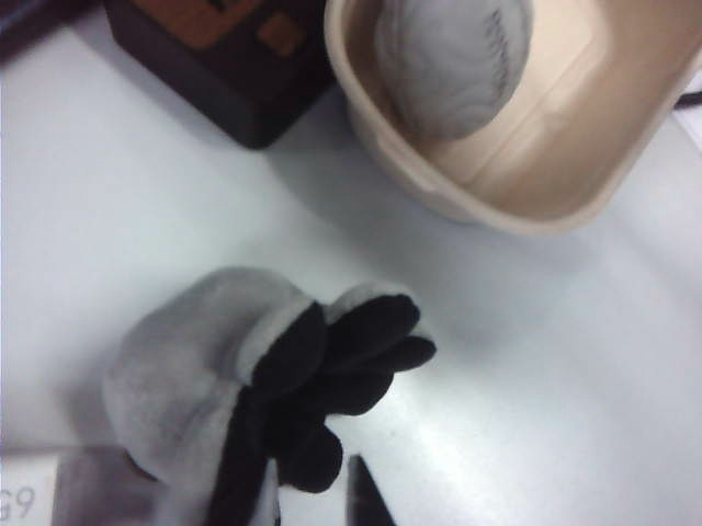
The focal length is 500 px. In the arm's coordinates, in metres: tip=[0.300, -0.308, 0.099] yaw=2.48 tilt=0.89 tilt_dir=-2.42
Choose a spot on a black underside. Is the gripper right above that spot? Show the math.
Black underside: at (328, 384)
Spot straight below the gripper: (294, 460)
Error right in the picture: about 0.008 m
Error up in the picture: about 0.019 m
Picture right, in the arm's axes = (cos(yaw), sin(yaw)) = (cos(2.48), sin(2.48)) = (-0.789, 0.614)
Picture up, in the arm's axes = (-sin(yaw), cos(yaw)) = (-0.614, -0.789)
Move = error right * picture right + error up * picture up = 0.008 * (-0.789, 0.614) + 0.019 * (-0.614, -0.789) = (-0.018, -0.010) m
Goal = tip + move = (0.300, -0.308) + (-0.018, -0.010) = (0.282, -0.318) m
Length of the move = sqrt((-0.018)^2 + (-0.010)^2) = 0.021 m
Lined up (within 0.02 m)? 0.021 >= 0.02, so no
